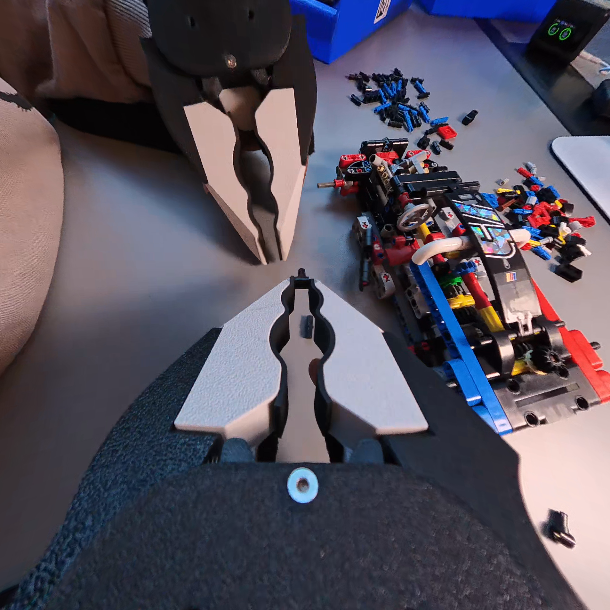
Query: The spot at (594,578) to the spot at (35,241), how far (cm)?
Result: 39.2 cm
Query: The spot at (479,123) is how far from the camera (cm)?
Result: 31.5 cm
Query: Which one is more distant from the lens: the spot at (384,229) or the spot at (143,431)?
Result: the spot at (384,229)
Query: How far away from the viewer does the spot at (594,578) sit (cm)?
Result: 14.1 cm
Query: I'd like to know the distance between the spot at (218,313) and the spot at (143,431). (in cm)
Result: 12.3 cm
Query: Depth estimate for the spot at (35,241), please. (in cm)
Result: 17.3 cm
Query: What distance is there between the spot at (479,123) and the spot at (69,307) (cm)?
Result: 45.6 cm
